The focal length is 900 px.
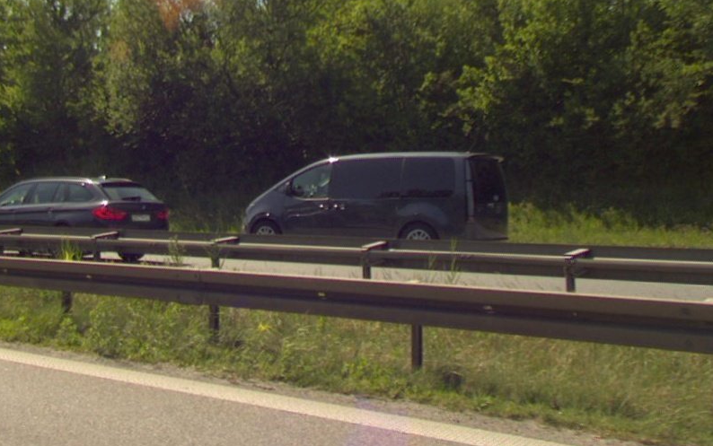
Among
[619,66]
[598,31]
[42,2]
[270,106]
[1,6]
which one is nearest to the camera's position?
[619,66]

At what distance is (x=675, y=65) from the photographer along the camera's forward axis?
2882 centimetres

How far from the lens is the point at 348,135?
3493 cm

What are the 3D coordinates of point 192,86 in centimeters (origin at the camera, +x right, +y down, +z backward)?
(-643, -521, -3460)

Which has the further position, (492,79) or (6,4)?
(6,4)

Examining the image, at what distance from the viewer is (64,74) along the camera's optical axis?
44.3m

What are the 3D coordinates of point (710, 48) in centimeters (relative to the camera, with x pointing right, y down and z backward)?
(989, -495, -2810)

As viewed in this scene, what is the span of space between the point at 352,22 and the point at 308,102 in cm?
656

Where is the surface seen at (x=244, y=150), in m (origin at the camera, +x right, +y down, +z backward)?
(-4.68, -2.94, -37.41)

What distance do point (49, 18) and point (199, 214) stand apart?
36069mm

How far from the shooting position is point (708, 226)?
2709 centimetres

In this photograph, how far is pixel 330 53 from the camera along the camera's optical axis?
3683cm

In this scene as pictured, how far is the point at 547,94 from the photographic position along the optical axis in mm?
30352

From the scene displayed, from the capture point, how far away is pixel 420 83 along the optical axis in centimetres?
3369

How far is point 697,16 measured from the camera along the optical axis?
28266 millimetres

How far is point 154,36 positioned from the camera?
120 feet

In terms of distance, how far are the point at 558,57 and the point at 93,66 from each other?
899 inches

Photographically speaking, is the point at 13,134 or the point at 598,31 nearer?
the point at 598,31

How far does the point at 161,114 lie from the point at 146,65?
8.19 feet

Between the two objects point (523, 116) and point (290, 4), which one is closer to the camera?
point (523, 116)

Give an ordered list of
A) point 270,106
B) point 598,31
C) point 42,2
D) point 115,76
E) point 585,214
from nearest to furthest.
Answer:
point 585,214 < point 598,31 < point 270,106 < point 115,76 < point 42,2

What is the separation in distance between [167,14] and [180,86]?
135 inches

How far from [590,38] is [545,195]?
17.6 metres
